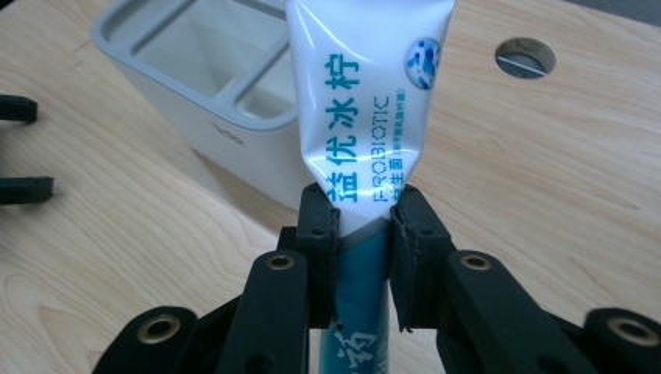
depth of the spot at <192, 58>
=> 210 mm
How far is the spot at <373, 125> from where the picture was taken?
=> 84 mm
I want to know how far the spot at <320, 105> is from the camera.
=> 82 mm
